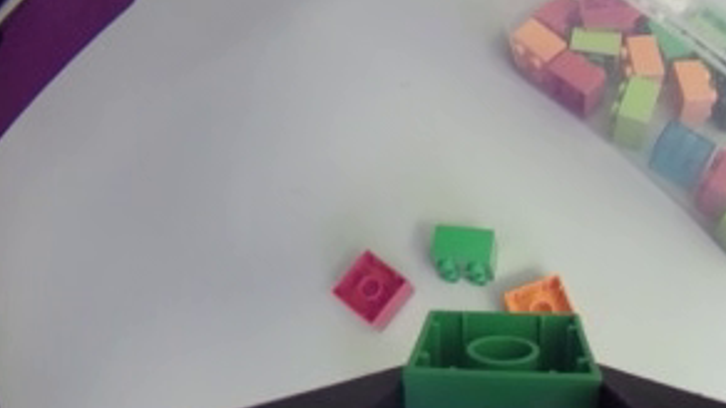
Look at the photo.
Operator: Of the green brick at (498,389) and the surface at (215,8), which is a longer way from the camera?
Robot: the surface at (215,8)
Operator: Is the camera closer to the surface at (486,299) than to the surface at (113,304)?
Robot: yes
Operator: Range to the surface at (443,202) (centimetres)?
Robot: around 34.3cm
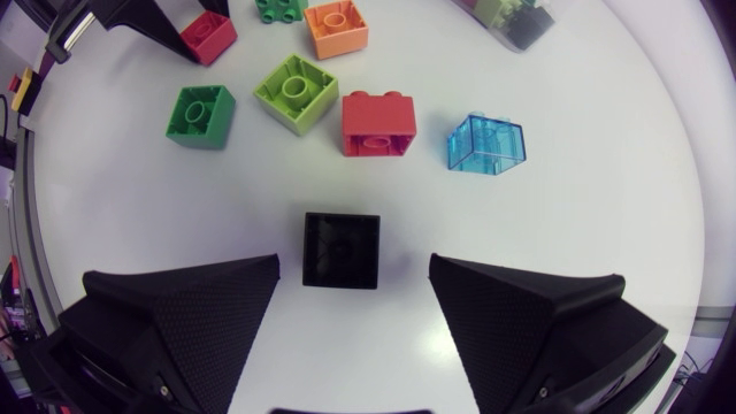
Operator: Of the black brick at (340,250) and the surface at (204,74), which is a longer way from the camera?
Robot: the surface at (204,74)
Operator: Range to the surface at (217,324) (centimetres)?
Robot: around 5.9cm
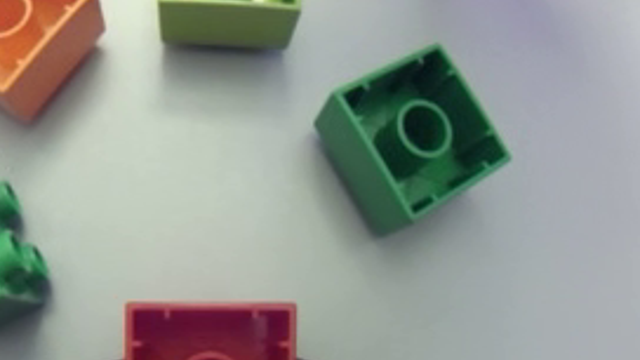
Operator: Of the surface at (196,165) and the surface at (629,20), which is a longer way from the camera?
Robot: the surface at (629,20)
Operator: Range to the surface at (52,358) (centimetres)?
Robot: around 10.3cm
